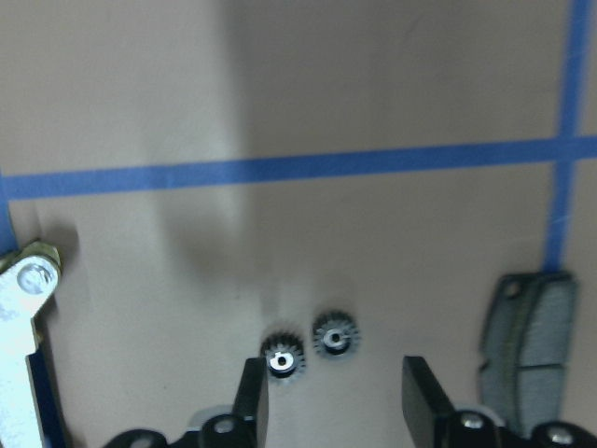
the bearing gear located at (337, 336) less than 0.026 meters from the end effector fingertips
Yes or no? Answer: No
